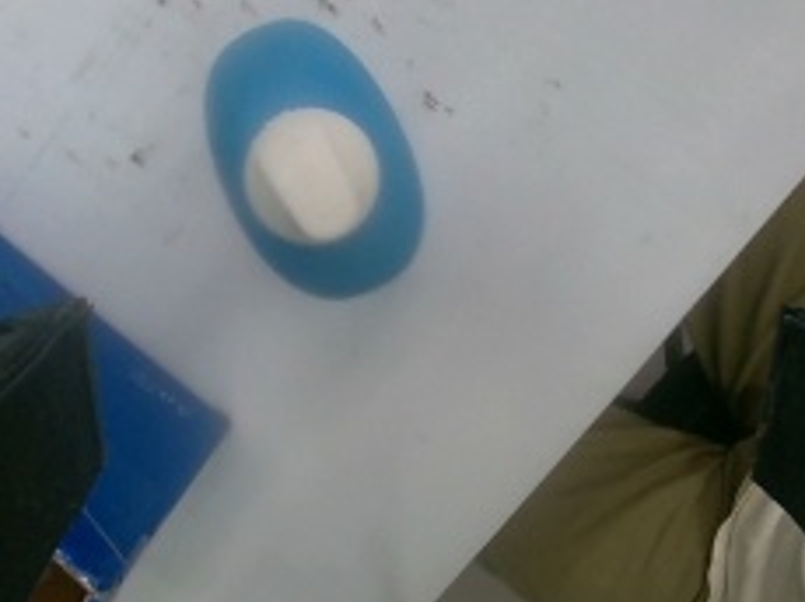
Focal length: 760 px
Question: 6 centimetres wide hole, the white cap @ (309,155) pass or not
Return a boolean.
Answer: True

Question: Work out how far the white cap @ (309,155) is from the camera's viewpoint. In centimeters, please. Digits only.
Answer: 17.7

